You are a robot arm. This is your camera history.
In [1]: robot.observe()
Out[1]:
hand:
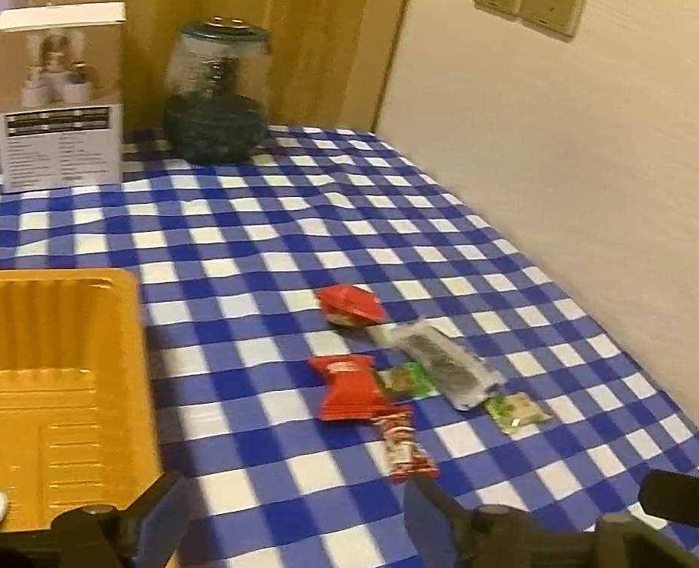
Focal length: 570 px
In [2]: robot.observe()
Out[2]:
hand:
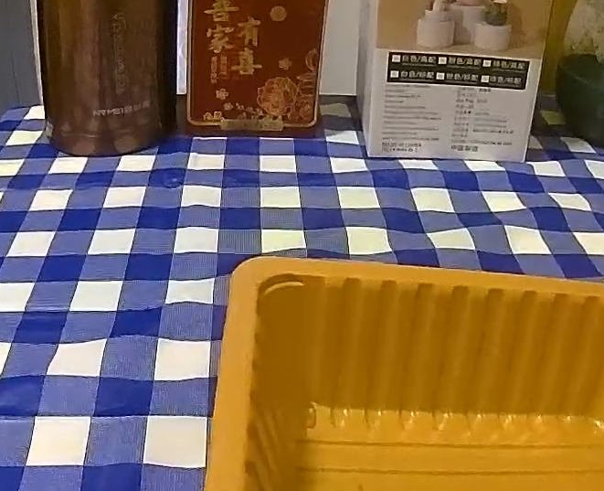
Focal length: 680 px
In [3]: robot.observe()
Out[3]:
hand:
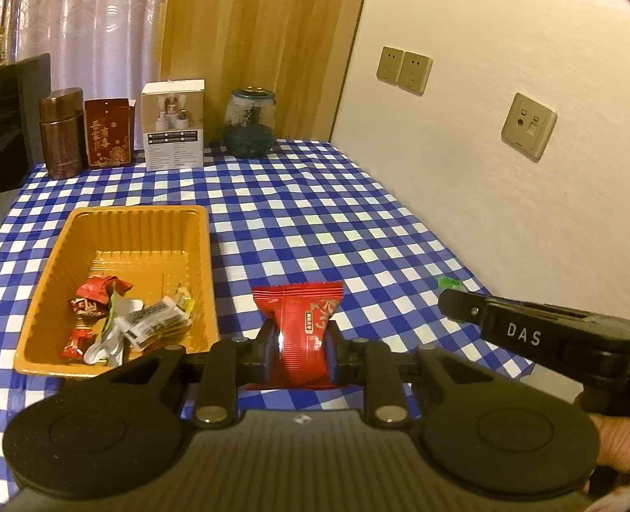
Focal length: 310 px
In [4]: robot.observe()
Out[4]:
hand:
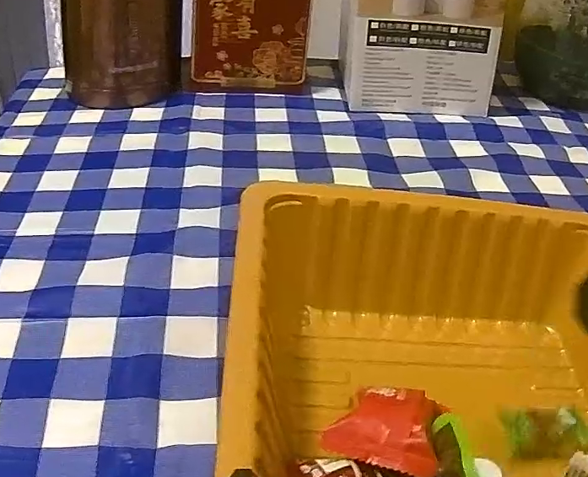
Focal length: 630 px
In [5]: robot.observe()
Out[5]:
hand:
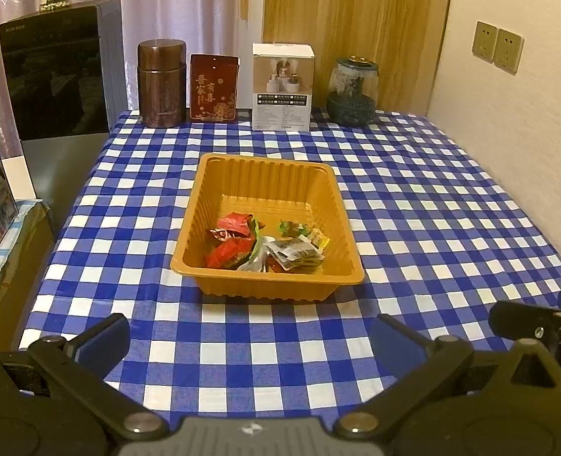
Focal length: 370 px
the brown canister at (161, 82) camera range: 29.0 inches
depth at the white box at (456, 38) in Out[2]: 19.3 inches
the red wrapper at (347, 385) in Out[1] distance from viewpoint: 14.3 inches
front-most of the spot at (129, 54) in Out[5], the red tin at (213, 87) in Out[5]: the red tin at (213, 87) in Out[5]
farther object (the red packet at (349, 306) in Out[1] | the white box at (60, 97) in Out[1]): the white box
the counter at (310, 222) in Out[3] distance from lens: 21.7 inches
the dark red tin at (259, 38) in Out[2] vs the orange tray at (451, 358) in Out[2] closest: the orange tray
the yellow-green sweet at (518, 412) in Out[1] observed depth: 15.7 inches
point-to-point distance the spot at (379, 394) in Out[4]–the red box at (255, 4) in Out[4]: 15.6 inches
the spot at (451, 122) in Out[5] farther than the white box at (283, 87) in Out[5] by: 5.7 inches
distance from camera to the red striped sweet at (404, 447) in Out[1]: 13.5 inches
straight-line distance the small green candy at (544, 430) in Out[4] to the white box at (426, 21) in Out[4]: 14.8 inches
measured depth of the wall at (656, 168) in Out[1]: 18.8 inches
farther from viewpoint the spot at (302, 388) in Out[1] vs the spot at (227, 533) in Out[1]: the spot at (302, 388) in Out[1]
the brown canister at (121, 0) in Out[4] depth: 19.8 inches
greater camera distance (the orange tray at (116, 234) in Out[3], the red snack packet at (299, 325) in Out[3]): the orange tray
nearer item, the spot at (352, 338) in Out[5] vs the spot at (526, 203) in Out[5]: the spot at (352, 338) in Out[5]
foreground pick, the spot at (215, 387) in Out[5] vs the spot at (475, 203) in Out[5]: the spot at (215, 387) in Out[5]
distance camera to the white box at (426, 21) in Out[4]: 20.5 inches
